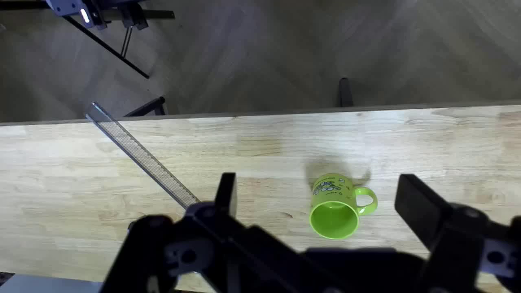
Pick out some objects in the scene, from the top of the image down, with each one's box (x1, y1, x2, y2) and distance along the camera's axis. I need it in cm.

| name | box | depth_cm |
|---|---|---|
| metal ruler | [86, 102, 199, 209] | 65.6 |
| green mug | [309, 173, 377, 239] | 60.0 |

